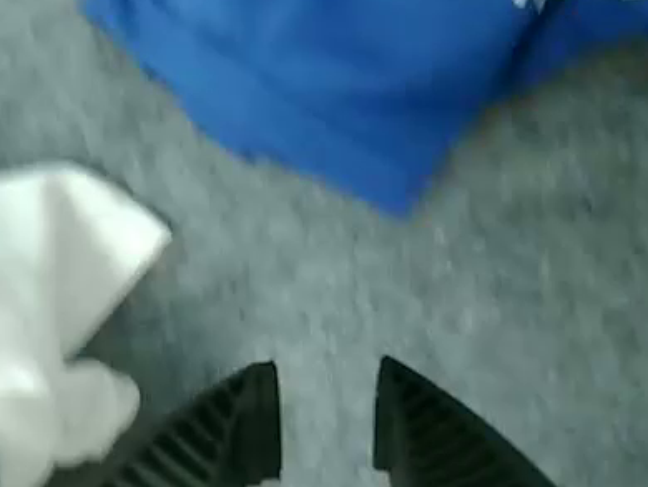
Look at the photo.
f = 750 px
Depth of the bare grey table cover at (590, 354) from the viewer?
~9.4 inches
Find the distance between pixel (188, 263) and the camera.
~9.9 inches
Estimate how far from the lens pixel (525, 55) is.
~9.0 inches
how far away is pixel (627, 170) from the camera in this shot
~9.3 inches
